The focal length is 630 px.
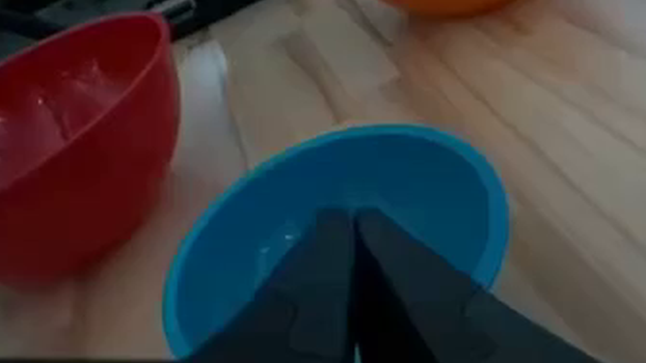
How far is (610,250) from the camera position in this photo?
0.29m

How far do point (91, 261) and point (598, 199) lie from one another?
322mm

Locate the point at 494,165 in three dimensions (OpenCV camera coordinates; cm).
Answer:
(9.7, -1.0, 36.3)

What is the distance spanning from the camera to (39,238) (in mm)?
377

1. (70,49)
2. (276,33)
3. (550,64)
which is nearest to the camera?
(550,64)

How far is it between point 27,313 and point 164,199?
12.0 centimetres

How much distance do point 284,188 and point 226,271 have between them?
53 millimetres

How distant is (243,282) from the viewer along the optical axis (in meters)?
0.32

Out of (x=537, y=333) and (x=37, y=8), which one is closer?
(x=537, y=333)

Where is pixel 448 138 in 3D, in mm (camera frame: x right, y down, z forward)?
(56, -20, 285)

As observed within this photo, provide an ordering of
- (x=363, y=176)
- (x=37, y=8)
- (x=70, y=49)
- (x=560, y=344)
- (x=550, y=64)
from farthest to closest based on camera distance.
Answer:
1. (x=37, y=8)
2. (x=70, y=49)
3. (x=550, y=64)
4. (x=363, y=176)
5. (x=560, y=344)

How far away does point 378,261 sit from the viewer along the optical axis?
8.6 centimetres

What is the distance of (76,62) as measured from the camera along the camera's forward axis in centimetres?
52.6

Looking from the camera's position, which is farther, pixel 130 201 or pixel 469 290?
pixel 130 201

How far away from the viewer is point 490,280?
0.741ft

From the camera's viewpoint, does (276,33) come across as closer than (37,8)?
Yes

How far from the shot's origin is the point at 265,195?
33.4 cm

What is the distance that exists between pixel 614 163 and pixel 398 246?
0.28m

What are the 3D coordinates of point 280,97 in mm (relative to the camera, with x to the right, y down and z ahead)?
(-36, -71, 521)

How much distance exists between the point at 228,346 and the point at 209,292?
25.1cm

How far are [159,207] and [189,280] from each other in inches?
6.69

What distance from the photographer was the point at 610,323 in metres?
0.27

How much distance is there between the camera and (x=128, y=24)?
1.615 ft
